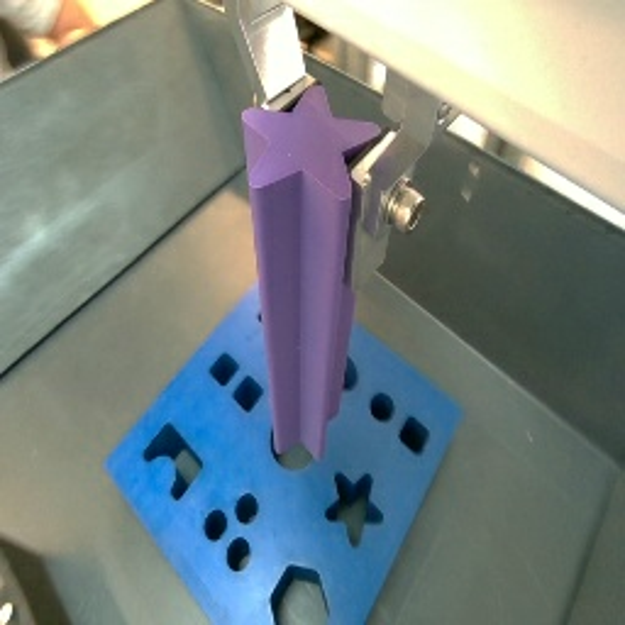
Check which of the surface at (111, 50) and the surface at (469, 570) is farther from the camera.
the surface at (111, 50)
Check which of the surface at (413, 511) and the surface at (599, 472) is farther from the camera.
the surface at (599, 472)
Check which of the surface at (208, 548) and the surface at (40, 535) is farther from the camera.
the surface at (40, 535)
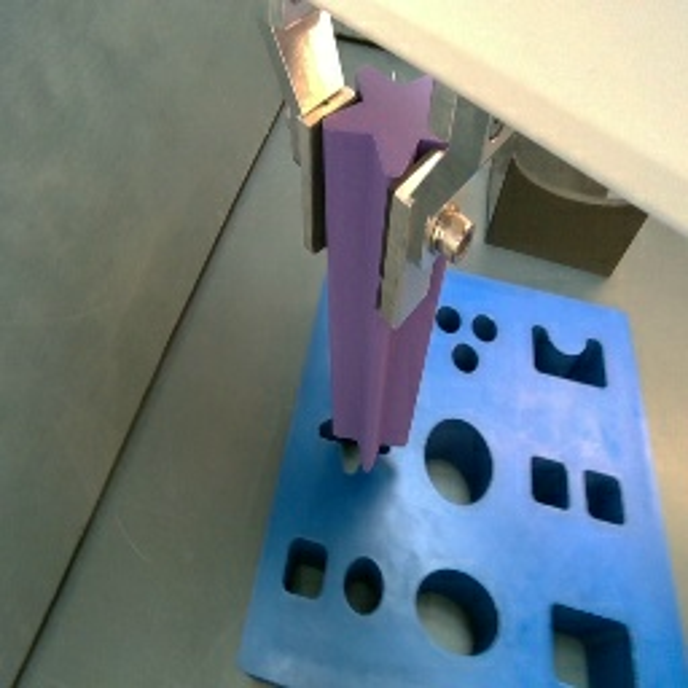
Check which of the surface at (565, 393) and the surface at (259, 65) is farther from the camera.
the surface at (259, 65)
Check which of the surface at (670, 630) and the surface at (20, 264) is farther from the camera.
the surface at (20, 264)
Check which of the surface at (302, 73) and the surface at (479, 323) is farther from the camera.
the surface at (479, 323)
